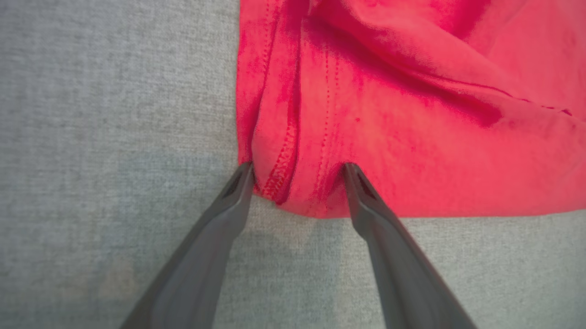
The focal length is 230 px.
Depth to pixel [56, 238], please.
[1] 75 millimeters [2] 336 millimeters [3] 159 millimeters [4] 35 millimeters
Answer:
[1] 75 millimeters
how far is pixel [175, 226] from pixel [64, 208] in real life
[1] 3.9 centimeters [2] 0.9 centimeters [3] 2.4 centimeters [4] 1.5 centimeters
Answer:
[1] 3.9 centimeters
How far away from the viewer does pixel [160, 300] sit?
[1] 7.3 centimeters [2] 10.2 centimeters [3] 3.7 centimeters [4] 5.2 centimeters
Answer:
[4] 5.2 centimeters
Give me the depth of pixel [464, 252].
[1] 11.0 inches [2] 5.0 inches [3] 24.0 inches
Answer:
[2] 5.0 inches
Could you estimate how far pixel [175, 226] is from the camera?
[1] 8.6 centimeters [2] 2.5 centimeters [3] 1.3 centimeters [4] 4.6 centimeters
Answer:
[1] 8.6 centimeters
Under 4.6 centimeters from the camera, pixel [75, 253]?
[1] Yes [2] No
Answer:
[2] No
